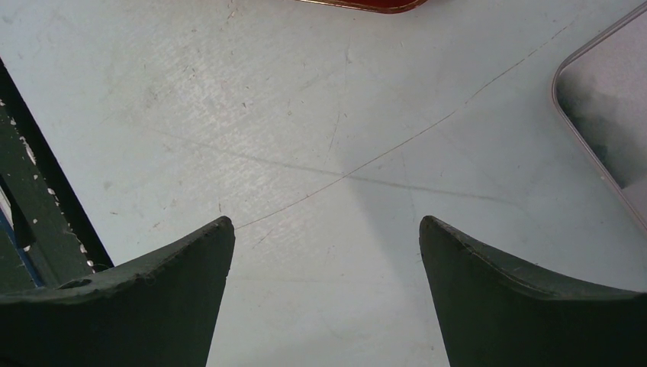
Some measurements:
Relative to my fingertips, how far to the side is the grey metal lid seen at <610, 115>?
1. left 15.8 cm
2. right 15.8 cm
2. right 15.8 cm

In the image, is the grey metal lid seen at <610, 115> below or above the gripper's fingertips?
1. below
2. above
2. above

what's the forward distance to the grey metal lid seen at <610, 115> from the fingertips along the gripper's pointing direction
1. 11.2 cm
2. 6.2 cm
2. 6.2 cm

